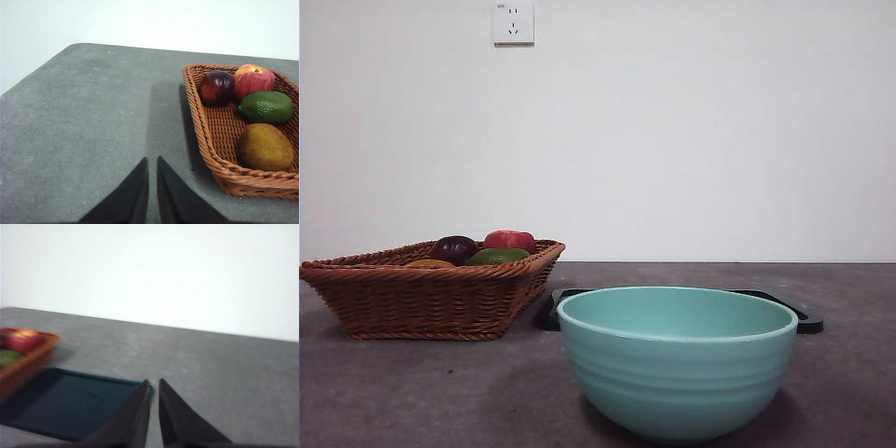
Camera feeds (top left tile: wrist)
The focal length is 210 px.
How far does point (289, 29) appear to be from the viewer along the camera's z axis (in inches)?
26.39

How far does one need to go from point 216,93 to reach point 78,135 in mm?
236

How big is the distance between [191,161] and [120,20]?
53.9 centimetres

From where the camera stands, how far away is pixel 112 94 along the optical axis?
1.397 feet

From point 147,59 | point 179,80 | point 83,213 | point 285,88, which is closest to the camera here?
point 83,213

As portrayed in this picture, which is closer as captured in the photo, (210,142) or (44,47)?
(210,142)

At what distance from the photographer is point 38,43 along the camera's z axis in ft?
2.293

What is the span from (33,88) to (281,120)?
0.453 m

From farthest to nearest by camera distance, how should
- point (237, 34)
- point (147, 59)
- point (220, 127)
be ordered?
point (237, 34) → point (147, 59) → point (220, 127)

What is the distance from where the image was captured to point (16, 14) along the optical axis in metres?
0.649

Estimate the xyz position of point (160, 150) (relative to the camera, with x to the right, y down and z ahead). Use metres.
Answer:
(0.010, 0.054, 0.298)

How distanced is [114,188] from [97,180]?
2.3 centimetres

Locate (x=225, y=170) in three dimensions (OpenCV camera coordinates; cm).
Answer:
(6.7, 5.4, 19.7)

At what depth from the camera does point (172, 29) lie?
67.5 cm

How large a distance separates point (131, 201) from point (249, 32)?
73.5 cm

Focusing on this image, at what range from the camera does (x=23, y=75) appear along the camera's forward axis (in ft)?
2.479

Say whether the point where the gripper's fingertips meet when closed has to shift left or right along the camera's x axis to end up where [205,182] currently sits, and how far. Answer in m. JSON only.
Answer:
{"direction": "right", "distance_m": 0.062}

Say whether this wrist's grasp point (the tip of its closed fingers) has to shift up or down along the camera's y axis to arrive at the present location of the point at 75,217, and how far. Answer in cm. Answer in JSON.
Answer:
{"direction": "down", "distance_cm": 7.4}

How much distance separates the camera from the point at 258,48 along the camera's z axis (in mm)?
706

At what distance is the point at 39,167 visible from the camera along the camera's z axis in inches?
10.22

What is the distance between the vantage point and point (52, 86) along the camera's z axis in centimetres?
43.9

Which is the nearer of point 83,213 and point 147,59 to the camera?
point 83,213

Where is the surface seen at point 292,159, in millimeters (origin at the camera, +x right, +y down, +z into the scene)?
(154, 53, 236)

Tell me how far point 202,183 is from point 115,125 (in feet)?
0.529

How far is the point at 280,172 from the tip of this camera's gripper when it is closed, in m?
0.140

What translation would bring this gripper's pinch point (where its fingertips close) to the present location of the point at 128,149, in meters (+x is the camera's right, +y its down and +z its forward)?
(-0.036, 0.022, 0.173)

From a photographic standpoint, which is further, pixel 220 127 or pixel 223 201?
pixel 220 127
